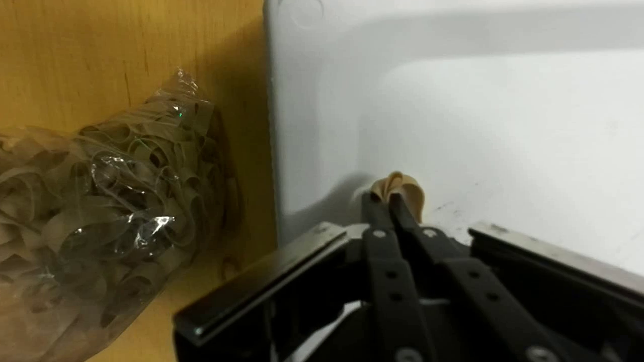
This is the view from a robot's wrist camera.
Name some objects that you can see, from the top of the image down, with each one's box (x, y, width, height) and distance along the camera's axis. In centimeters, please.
- white plastic tray: [265, 0, 379, 274], 17.7 cm
- clear plastic bag: [0, 70, 230, 292], 20.0 cm

